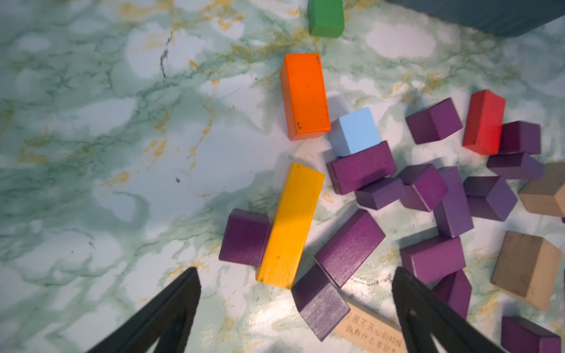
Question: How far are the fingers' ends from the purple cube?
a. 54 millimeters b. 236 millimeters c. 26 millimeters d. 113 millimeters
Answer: a

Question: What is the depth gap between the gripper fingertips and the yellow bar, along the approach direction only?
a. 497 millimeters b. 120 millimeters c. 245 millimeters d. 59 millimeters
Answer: d

